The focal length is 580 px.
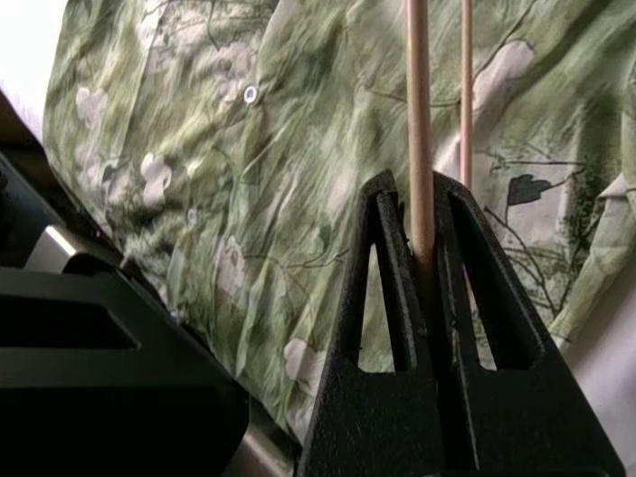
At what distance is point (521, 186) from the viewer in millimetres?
279

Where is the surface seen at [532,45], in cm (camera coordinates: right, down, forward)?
(10.5, -9.5, 27.2)

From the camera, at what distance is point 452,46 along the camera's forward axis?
302 mm

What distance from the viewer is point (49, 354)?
1.269ft

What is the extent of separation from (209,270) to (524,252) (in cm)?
23.7

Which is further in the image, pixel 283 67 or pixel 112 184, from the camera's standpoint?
pixel 112 184

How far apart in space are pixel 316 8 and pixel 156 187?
0.651 ft

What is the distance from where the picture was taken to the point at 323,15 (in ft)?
1.176

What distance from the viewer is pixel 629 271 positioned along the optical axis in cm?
25.7

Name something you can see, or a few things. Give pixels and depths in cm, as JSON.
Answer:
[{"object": "shirt", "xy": [296, 65], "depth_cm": 37.9}]

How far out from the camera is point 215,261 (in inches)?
16.86

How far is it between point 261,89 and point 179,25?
0.102m

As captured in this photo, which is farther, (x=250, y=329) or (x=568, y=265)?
(x=250, y=329)

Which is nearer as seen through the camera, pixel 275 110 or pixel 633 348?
pixel 633 348

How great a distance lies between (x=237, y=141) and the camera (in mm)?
407

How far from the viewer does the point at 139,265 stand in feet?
1.710

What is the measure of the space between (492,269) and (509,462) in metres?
0.038

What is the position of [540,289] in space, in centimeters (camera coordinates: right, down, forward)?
(11.0, 2.5, 27.9)
